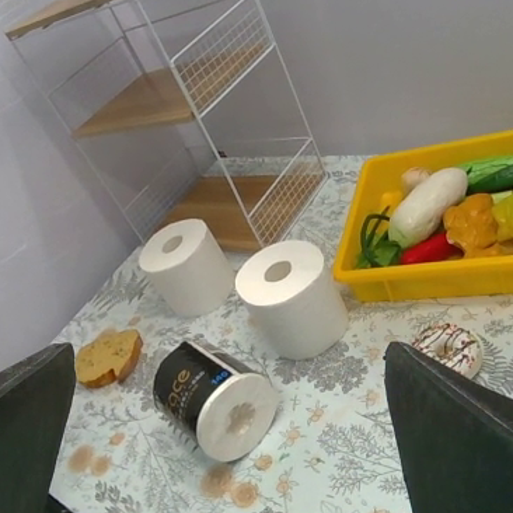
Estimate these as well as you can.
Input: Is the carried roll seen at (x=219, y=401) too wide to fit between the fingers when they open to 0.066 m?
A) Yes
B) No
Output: A
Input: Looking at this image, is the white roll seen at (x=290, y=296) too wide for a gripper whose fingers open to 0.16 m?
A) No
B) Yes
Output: A
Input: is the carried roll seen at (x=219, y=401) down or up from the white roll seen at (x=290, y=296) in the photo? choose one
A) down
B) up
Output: A
